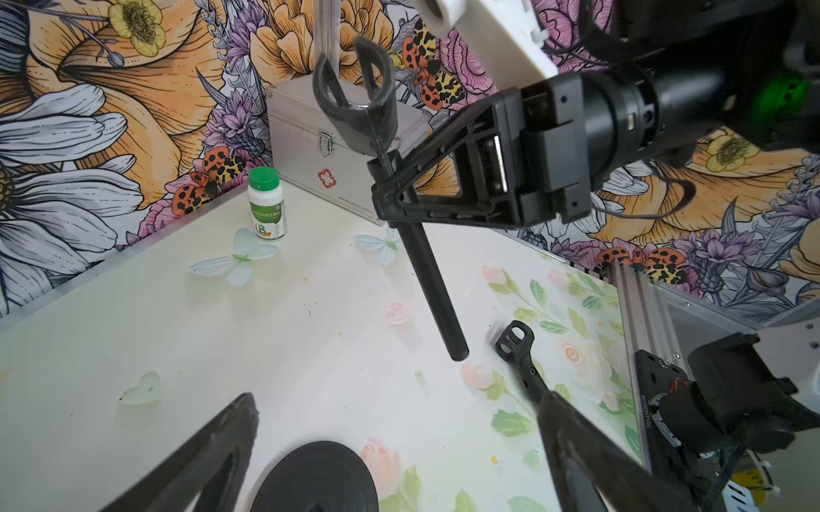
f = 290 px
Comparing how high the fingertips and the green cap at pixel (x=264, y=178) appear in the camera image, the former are lower.
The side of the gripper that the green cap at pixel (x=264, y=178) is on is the left.
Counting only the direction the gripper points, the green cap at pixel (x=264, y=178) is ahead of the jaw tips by 35 centimetres.
